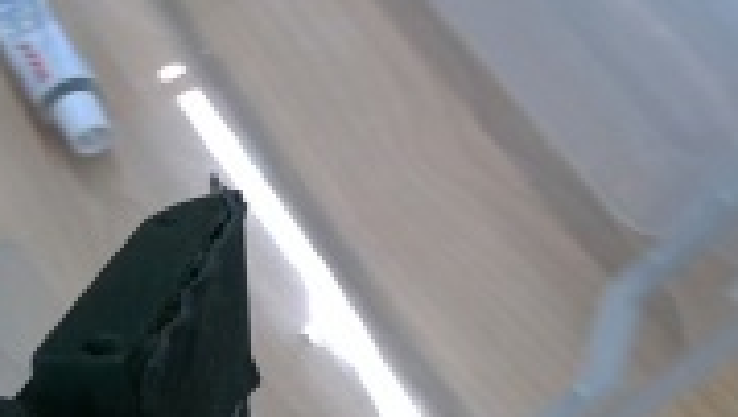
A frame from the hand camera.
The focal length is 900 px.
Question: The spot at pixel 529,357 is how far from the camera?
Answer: 27 cm

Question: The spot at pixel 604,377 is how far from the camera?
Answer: 27 cm

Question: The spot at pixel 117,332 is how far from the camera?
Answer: 7 cm

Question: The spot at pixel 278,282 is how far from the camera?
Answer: 28 cm

